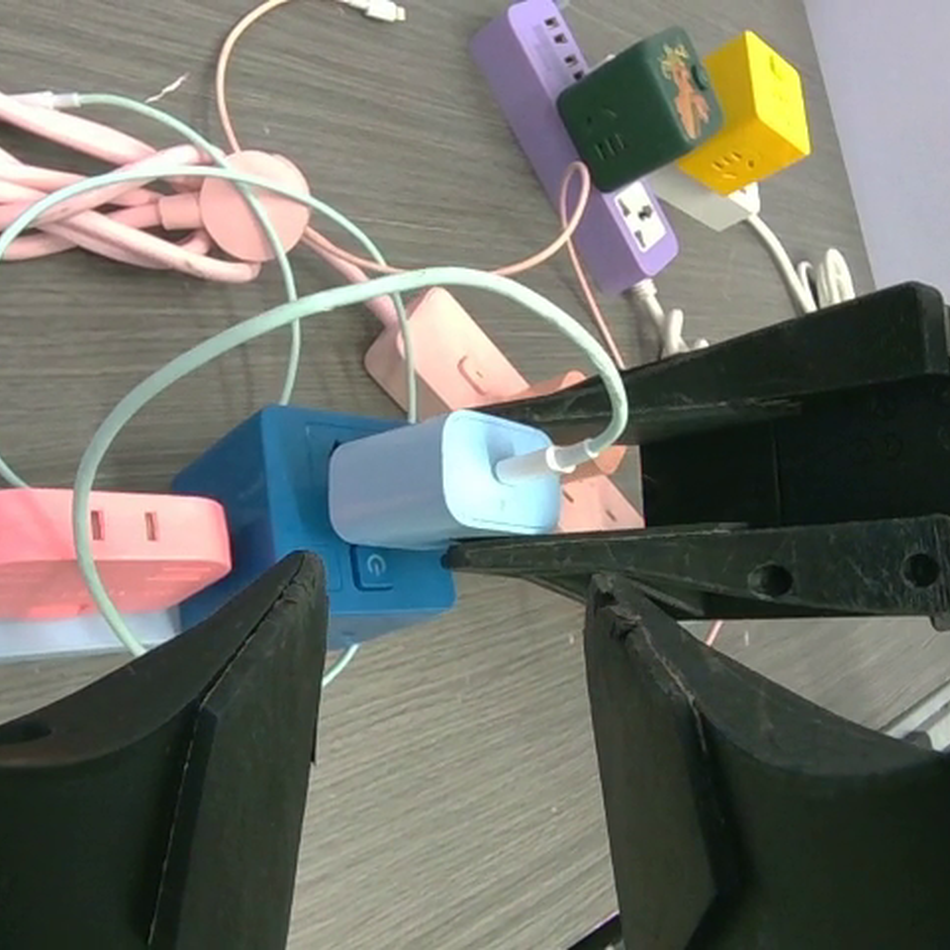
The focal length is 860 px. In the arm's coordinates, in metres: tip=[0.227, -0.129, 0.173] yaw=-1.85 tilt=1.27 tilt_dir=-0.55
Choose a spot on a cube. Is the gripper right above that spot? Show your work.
Cube: pixel (278, 505)
Going straight down, the gripper lands at: (110, 651)
Offset right in the picture ≈ 0.008 m
Offset up in the picture ≈ 0.031 m
Picture right, in the arm's axes = (cos(yaw), sin(yaw)) = (cos(-1.85), sin(-1.85)) = (-0.276, -0.961)
Picture up, in the arm's axes = (-sin(yaw), cos(yaw)) = (0.961, -0.276)
Move = offset right × picture right + offset up × picture up = 0.008 × (-0.276, -0.961) + 0.031 × (0.961, -0.276) = (0.028, -0.016) m
New position = tip + move = (0.227, -0.129) + (0.028, -0.016) = (0.255, -0.145) m
Distance to move = √(0.028² + (-0.016)²) = 0.032 m
Lined up (within 0.02 m)? 0.032 ≥ 0.02, so no
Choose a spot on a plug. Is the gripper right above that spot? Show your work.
Plug: pixel (442, 481)
Going straight down, the gripper lands at: (110, 651)
Offset right in the picture ≈ 0.024 m
Offset up in the picture ≈ 0.030 m
Picture right, in the arm's axes = (cos(yaw), sin(yaw)) = (cos(-1.85), sin(-1.85)) = (-0.276, -0.961)
Picture up, in the arm's axes = (-sin(yaw), cos(yaw)) = (0.961, -0.276)
Move = offset right × picture right + offset up × picture up = 0.024 × (-0.276, -0.961) + 0.030 × (0.961, -0.276) = (0.022, -0.031) m
New position = tip + move = (0.227, -0.129) + (0.022, -0.031) = (0.249, -0.160) m
Distance to move = √(0.022² + (-0.031)²) = 0.038 m
Lined up (within 0.02 m)? 0.038 ≥ 0.02, so no
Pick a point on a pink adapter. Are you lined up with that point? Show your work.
Pink adapter: pixel (70, 555)
Going straight down, the gripper lands at: (110, 651)
Offset right in the picture ≈ -0.039 m
Offset up in the picture ≈ 0.013 m
Picture right, in the arm's axes = (cos(yaw), sin(yaw)) = (cos(-1.85), sin(-1.85)) = (-0.276, -0.961)
Picture up, in the arm's axes = (-sin(yaw), cos(yaw)) = (0.961, -0.276)
Move = offset right × picture right + offset up × picture up = -0.039 × (-0.276, -0.961) + 0.013 × (0.961, -0.276) = (0.023, 0.034) m
New position = tip + move = (0.227, -0.129) + (0.023, 0.034) = (0.250, -0.095) m
Distance to move = √(0.023² + 0.034²) = 0.041 m
Lined up (within 0.02 m)? 0.041 ≥ 0.02, so no
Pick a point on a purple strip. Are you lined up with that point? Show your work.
Purple strip: pixel (533, 94)
Going straight down, the gripper lands at: (110, 651)
Offset right in the picture ≈ 0.173 m
Offset up in the picture ≈ 0.297 m
Picture right, in the arm's axes = (cos(yaw), sin(yaw)) = (cos(-1.85), sin(-1.85)) = (-0.276, -0.961)
Picture up, in the arm's axes = (-sin(yaw), cos(yaw)) = (0.961, -0.276)
Move = offset right × picture right + offset up × picture up = 0.173 × (-0.276, -0.961) + 0.297 × (0.961, -0.276) = (0.238, -0.248) m
New position = tip + move = (0.227, -0.129) + (0.238, -0.248) = (0.465, -0.377) m
Distance to move = √(0.238² + (-0.248)²) = 0.344 m
Lined up (within 0.02 m)? 0.344 ≥ 0.02, so no
